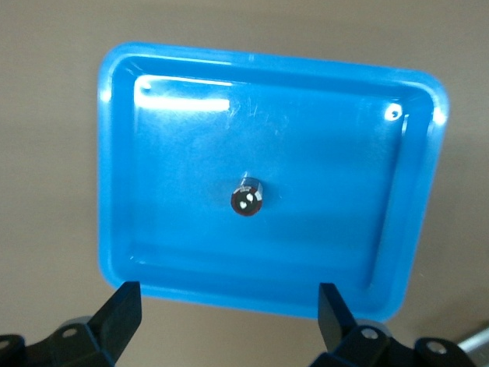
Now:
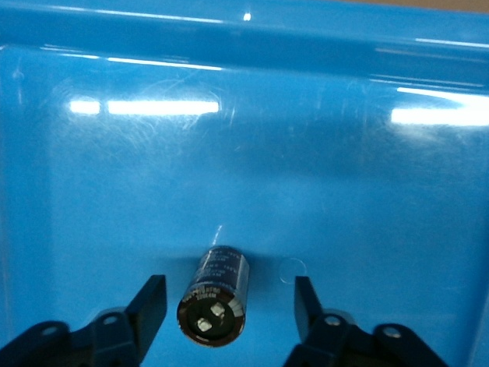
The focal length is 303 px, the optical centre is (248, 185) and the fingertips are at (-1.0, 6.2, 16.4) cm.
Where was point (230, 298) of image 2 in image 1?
[255, 191]
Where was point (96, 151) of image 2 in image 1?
[184, 126]
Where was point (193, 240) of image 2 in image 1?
[234, 174]
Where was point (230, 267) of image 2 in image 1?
[255, 182]
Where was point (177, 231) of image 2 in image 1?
[225, 169]
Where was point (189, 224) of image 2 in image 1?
[232, 166]
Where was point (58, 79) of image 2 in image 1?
[167, 89]
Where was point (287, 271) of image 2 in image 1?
[283, 191]
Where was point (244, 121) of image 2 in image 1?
[261, 112]
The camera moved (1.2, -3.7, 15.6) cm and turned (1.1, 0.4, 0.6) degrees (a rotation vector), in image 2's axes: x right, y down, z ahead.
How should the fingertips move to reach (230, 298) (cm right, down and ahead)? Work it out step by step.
In image 1: (255, 191)
Lens distortion: small
Corrected for the turn = (255, 191) rotated by (-1.1, -0.4, -0.6) degrees = (253, 197)
Shift in y = 197 - 298 = -101 px
Pixels from centre = 197 - 185 = 12 px
Depth = (focal length · move down - pixels from centre · move ahead) / shift = (303 · (-3.7) - 12 · 15.6) / (-101) = (-1121.1 - 187.2) / (-101) = -1308.3 / (-101) = 13.0 cm
Right of the camera = (x - centre x) · depth / focal length = (230 - 248) · 13.0 / 303 = -0.8 cm
Down from the camera = (y - centre y) · depth / focal length = (298 - 185) · 13.0 / 303 = 4.8 cm
From the fingertips = (right, down, depth) - fingertips = (-0.8, 4.8, 13.0) - (-1.0, 6.2, 16.4) = (0.2, -1.4, -3.4) cm
Between the fingers? maybe
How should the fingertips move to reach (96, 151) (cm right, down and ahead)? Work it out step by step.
In image 1: (184, 126)
Lens distortion: small
Corrected for the turn = (184, 126) rotated by (-1.1, -0.4, -0.6) degrees = (181, 133)
Shift in x = 181 - 96 = 85 px
Pixels from centre = 181 - 248 = -67 px
Depth = (focal length · move right - pixels from centre · move ahead) / shift = (303 · 1.2 - (-67) · 15.6) / 85 = (363.6 - (-1045.2)) / 85 = 1408.8 / 85 = 16.6 cm
Right of the camera = (x - centre x) · depth / focal length = (96 - 248) · 16.6 / 303 = -8.3 cm
Down from the camera = (y - centre y) · depth / focal length = (151 - 185) · 16.6 / 303 = -1.9 cm
From the fingertips = (right, down, depth) - fingertips = (-8.3, -1.9, 16.6) - (-1.0, 6.2, 16.4) = (-7.3, -8.1, 0.2) cm
Between the fingers? no
